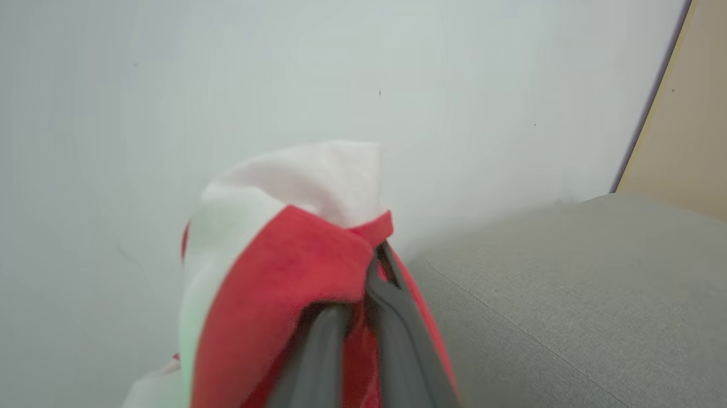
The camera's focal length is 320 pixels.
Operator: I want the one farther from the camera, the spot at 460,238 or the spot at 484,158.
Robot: The spot at 484,158.
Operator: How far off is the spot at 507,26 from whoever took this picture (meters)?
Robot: 0.708 m.
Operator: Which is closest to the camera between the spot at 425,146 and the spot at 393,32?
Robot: The spot at 393,32.
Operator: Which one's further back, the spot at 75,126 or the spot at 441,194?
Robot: The spot at 441,194.
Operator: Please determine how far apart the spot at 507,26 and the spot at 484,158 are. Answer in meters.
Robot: 0.299 m.
